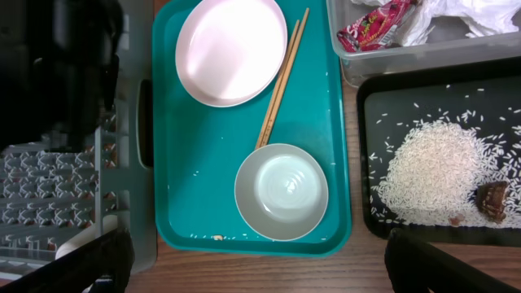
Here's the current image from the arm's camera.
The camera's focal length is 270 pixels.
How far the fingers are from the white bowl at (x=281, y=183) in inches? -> 10.9
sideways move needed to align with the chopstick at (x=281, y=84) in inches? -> right 1.2
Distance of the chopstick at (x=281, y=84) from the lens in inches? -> 15.0
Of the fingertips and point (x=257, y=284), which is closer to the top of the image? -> the fingertips
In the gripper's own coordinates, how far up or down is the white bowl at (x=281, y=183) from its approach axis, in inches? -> down 5.2
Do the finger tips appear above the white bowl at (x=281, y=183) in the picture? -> no
